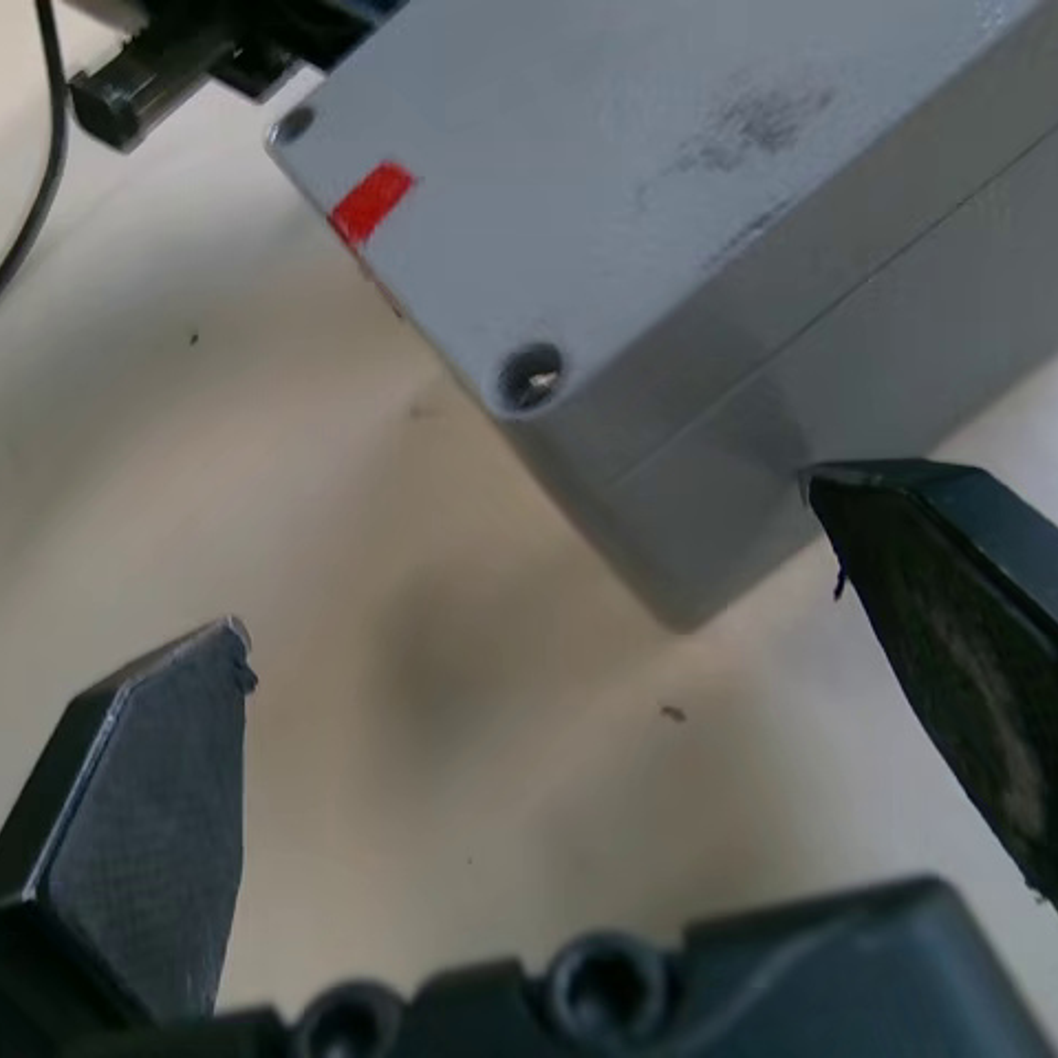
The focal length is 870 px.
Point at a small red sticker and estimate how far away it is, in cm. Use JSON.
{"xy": [371, 201], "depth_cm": 11.0}
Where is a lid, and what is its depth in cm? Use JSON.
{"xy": [622, 155], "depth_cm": 9.3}
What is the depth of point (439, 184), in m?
0.106
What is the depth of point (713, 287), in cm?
8.4
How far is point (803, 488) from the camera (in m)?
0.110
